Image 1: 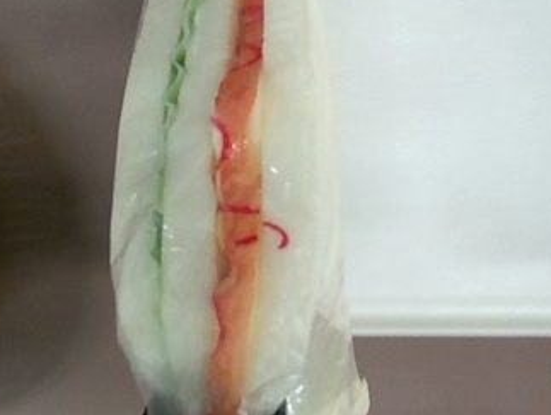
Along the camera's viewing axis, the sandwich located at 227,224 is 13.8 cm out.
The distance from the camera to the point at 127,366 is 42.4 cm.
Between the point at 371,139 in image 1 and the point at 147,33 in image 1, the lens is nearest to the point at 147,33 in image 1.
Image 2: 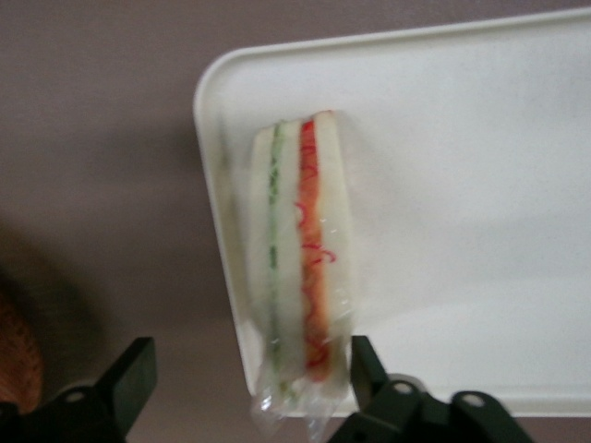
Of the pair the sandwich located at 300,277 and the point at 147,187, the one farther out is the point at 147,187.
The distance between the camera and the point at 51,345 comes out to 29.4 cm.
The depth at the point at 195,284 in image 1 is 13.4 cm.
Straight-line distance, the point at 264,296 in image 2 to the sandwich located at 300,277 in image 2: 1.8 cm.
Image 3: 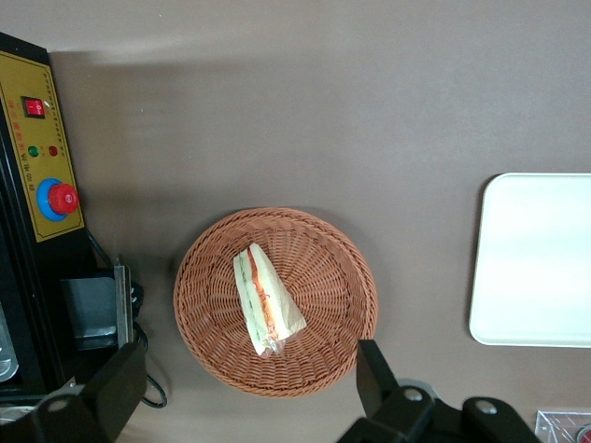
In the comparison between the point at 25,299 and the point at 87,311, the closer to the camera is the point at 25,299.
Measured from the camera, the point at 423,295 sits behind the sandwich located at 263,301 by 8.2 cm.
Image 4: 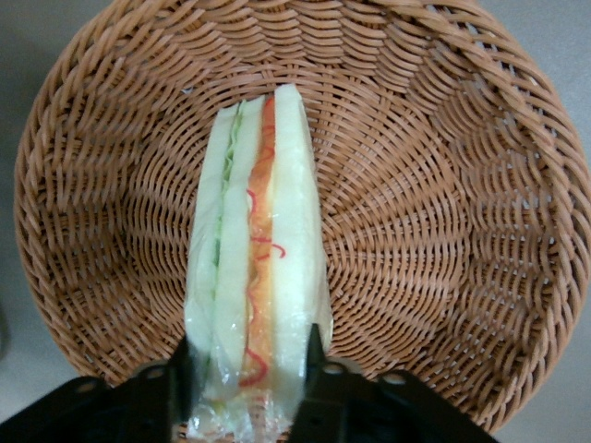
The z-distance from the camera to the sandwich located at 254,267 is 13.5 cm.
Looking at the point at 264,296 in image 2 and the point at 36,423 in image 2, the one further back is the point at 264,296 in image 2.
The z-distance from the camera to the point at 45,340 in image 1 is 42.1 cm.
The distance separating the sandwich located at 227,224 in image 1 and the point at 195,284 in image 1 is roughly 1.4 cm.
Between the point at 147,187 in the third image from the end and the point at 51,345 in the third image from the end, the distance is 17.0 cm.
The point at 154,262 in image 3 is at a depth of 57.0 cm.
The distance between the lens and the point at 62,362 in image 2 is 30.1 cm.
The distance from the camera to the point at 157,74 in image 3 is 51.2 cm.
